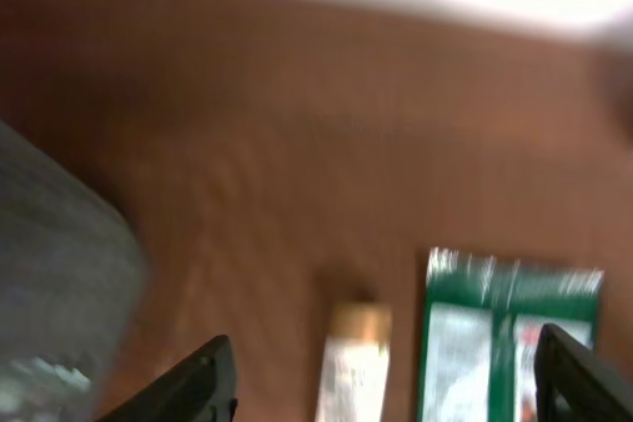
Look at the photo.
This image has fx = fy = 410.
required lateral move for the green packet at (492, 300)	right
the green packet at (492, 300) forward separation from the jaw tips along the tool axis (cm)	20.3
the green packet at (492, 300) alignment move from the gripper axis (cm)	right: 9.8 and down: 14.4
